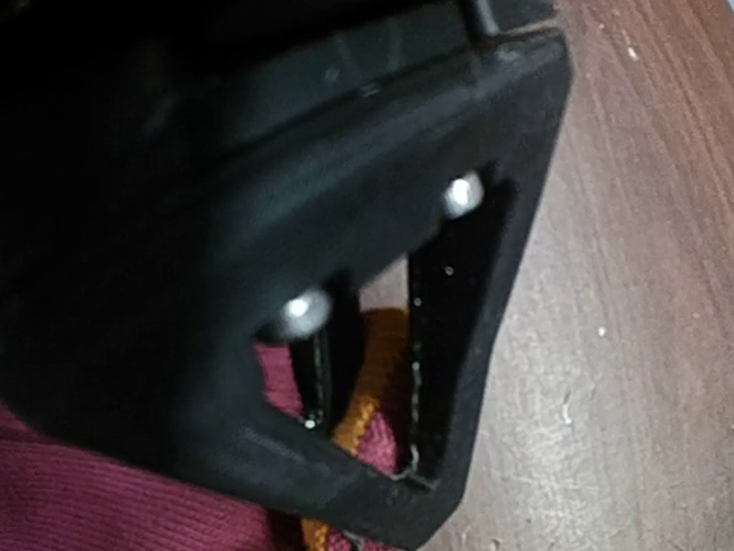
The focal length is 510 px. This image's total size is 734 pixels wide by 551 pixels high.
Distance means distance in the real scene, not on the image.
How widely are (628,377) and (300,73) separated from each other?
0.408ft

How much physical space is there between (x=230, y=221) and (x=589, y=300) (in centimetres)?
11.6

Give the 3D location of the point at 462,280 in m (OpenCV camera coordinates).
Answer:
(0.012, 0.001, 0.063)

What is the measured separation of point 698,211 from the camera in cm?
13.3

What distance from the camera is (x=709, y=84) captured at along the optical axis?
141 mm

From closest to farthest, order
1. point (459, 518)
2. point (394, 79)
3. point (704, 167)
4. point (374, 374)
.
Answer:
point (394, 79)
point (374, 374)
point (459, 518)
point (704, 167)

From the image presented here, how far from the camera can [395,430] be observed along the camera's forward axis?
80mm

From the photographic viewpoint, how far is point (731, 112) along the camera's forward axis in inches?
5.56

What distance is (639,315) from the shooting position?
125mm

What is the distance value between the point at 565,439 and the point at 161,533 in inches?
3.80

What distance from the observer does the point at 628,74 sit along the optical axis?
0.444ft

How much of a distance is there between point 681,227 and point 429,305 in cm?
10.7

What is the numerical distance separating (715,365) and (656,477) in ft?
0.126

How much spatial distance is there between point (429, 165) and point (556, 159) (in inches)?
3.99

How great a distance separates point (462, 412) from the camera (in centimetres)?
7.2

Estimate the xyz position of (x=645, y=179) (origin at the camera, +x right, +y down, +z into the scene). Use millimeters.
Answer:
(80, -28, 131)

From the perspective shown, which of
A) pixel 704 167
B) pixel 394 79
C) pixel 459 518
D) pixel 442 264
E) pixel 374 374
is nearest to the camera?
pixel 394 79

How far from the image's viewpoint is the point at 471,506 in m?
0.113

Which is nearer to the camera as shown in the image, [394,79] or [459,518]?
[394,79]

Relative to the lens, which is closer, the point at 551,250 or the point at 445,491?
the point at 445,491

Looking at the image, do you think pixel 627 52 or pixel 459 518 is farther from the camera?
pixel 627 52

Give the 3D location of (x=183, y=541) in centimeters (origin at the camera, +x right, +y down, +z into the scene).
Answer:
(-3.4, 4.9, 8.2)

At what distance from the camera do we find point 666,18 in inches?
5.60
